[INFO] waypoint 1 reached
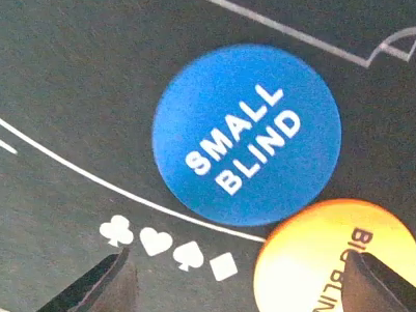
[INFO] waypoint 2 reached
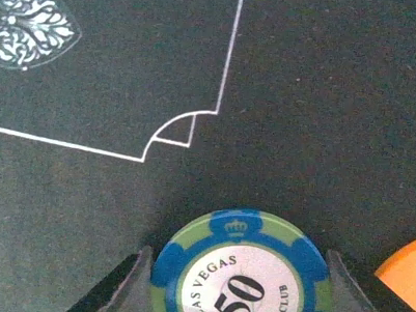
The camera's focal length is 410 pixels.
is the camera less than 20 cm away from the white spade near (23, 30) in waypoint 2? Yes
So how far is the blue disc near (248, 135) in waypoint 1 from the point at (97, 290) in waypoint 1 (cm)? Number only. 5.1
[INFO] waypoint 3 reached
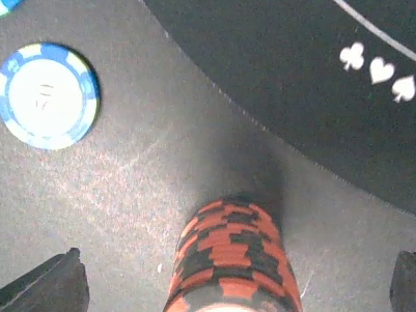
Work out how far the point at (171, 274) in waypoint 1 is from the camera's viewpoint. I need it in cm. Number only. 12.2
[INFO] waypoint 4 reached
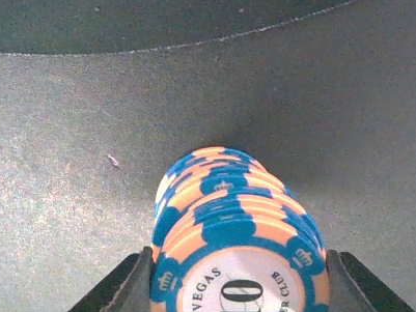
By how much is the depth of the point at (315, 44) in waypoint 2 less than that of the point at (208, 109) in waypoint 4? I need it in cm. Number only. 4.4
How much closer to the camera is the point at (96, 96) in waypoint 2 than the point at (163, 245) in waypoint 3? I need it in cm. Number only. 7.9
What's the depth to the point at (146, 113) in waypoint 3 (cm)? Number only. 15.5
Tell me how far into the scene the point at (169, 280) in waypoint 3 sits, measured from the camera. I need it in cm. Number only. 17.0
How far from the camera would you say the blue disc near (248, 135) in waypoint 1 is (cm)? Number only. 10.4
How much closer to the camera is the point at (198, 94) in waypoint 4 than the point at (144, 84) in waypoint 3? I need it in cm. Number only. 2.8
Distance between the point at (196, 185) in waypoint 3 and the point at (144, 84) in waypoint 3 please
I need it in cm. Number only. 4.3
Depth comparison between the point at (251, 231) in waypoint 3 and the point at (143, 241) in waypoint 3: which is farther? point at (143, 241) in waypoint 3
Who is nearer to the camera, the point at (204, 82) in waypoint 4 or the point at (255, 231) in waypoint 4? point at (255, 231) in waypoint 4
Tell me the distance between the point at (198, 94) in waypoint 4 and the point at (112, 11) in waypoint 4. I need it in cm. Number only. 3.4
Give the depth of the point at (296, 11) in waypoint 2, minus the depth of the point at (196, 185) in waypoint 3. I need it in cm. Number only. -7.9
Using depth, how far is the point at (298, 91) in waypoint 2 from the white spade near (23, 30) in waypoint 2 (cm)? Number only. 5.9
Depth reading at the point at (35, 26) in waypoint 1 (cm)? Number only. 10.2
